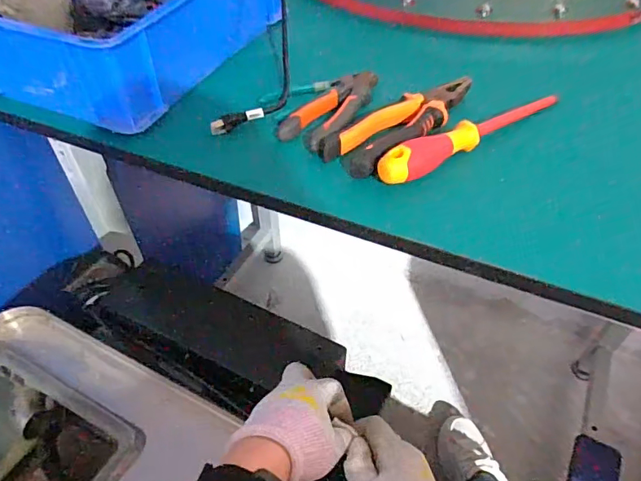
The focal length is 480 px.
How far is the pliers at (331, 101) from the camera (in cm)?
50.7
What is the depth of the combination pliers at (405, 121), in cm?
47.8
